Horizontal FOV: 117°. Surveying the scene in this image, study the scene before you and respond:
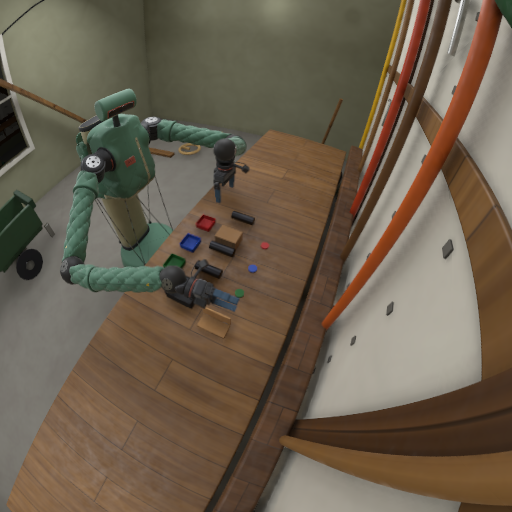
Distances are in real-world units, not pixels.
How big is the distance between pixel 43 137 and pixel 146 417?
3514 millimetres

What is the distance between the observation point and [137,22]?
95.29 inches

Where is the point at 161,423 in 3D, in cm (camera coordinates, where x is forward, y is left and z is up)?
(69.9, 33.2, -58.9)

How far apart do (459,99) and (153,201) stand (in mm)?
2715

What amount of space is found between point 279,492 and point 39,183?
12.923ft

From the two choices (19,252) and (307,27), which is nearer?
(19,252)

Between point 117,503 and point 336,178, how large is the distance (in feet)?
7.009

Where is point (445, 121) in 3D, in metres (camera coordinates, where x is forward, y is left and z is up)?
(0.279, -0.304, 0.216)

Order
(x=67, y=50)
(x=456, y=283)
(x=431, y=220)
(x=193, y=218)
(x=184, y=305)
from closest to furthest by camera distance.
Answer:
(x=456, y=283) → (x=431, y=220) → (x=184, y=305) → (x=193, y=218) → (x=67, y=50)

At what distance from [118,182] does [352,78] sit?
2967 mm

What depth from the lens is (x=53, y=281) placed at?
1809 mm

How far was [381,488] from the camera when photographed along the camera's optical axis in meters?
0.189

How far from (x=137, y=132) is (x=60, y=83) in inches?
101.55

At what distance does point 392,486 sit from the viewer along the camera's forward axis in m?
0.131

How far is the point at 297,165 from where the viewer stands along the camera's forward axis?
171.1 centimetres

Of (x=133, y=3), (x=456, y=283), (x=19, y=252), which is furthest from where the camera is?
(x=133, y=3)

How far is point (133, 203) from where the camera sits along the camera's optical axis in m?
1.642

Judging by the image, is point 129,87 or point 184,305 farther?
point 129,87

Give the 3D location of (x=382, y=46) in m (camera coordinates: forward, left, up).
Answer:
(1.952, -1.499, 2.482)

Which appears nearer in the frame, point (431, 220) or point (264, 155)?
point (431, 220)

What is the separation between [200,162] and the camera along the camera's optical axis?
9.944 feet

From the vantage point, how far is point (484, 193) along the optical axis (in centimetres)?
21.6

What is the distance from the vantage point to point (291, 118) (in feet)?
10.552
